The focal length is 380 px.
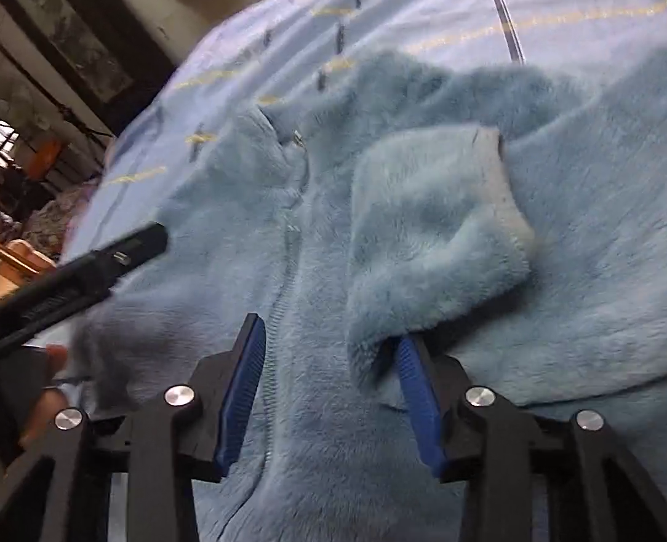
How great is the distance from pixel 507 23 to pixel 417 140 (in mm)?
182

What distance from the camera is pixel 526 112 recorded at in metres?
0.16

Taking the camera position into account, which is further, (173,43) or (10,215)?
(10,215)

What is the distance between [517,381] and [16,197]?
4023 millimetres

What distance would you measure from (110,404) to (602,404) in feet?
0.86

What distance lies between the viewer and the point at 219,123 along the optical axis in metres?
0.35

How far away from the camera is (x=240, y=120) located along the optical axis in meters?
0.26

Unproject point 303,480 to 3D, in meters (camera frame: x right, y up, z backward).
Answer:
(-0.011, -0.084, -0.134)

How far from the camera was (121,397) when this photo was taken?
20.4 cm

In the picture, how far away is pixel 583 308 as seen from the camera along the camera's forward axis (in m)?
0.11

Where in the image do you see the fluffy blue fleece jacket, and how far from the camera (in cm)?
(332, 444), 13.8 cm

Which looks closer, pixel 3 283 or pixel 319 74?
pixel 319 74

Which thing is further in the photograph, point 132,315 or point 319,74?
point 319,74

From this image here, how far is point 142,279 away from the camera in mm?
239

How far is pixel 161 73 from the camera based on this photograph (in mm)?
1437

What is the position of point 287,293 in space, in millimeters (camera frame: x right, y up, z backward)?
(-23, -11, -184)

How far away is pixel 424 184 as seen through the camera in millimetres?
138

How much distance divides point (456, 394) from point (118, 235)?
397 millimetres
